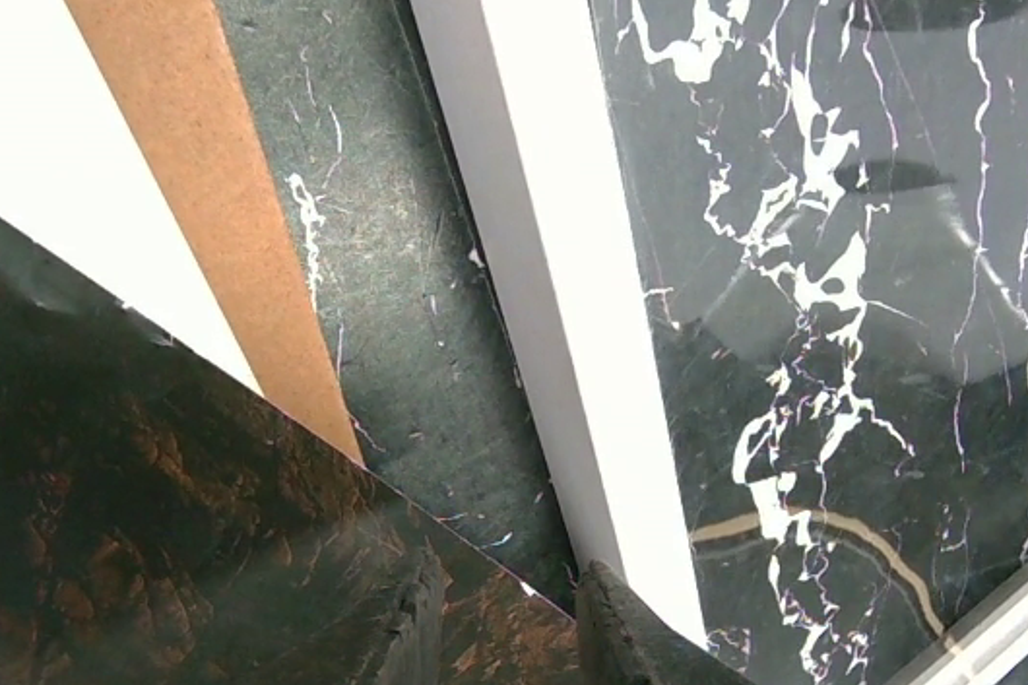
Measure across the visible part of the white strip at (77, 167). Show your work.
Physical size ≈ 2.2 cm
Edge pixels: (2, 218), (131, 132)
Size in the image = √((131 − 2)² + (218 − 132)²) = 155 px
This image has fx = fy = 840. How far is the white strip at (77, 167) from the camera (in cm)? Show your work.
Depth = focal length × physical size ÷ size in the image = 840 × 2.2 ÷ 155 = 11.9 cm
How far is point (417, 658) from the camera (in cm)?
11.5
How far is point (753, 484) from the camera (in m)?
0.25
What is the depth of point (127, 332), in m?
0.14
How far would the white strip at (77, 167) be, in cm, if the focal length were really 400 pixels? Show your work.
Depth = focal length × physical size ÷ size in the image = 400 × 2.2 ÷ 155 = 5.7 cm
